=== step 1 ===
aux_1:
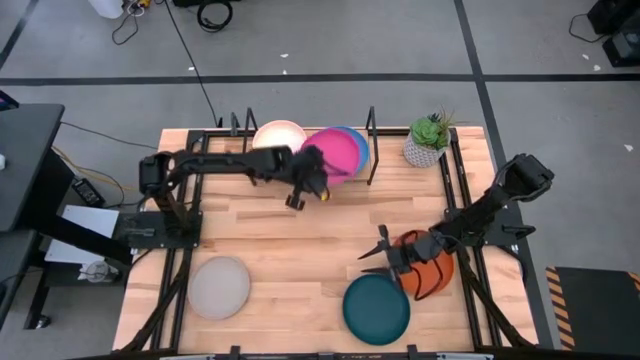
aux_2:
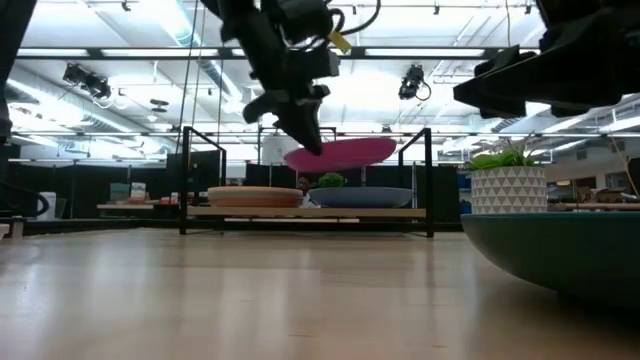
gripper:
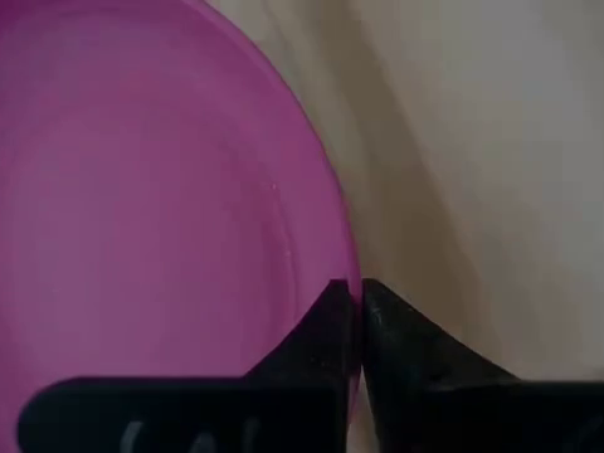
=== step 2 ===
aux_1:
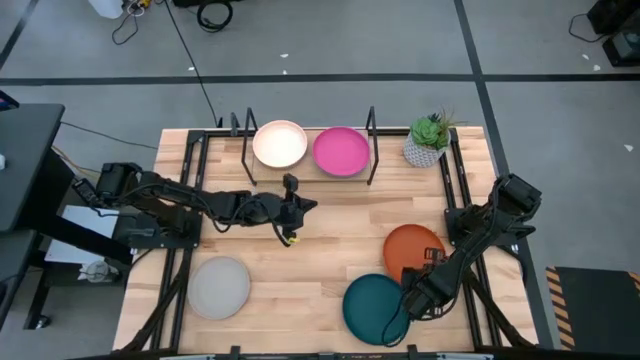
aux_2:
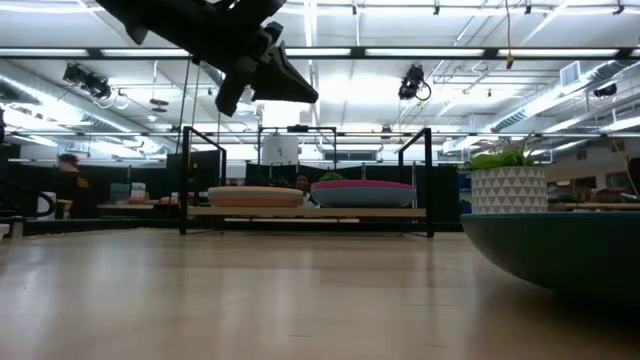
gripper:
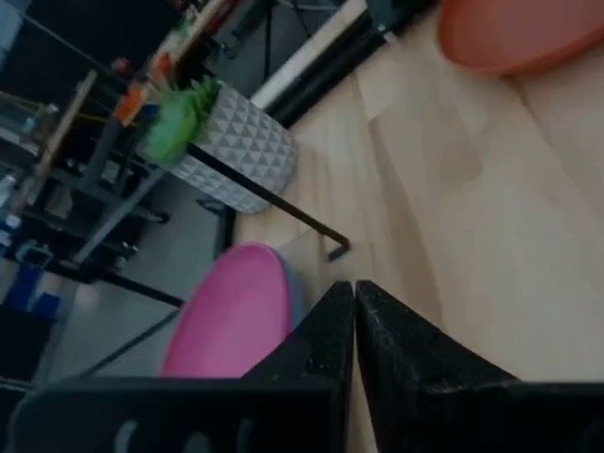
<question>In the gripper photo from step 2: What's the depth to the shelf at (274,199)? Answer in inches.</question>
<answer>13.0</answer>
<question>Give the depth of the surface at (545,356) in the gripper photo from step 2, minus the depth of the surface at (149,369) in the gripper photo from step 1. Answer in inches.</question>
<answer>2.5</answer>
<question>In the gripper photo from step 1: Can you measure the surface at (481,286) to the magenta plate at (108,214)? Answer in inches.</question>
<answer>6.8</answer>
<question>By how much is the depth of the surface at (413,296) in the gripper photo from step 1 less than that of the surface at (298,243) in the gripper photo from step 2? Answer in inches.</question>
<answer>6.2</answer>
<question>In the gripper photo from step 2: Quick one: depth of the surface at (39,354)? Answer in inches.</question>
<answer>162.4</answer>
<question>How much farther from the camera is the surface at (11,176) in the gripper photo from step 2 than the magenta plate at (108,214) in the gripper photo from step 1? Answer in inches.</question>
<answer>127.8</answer>
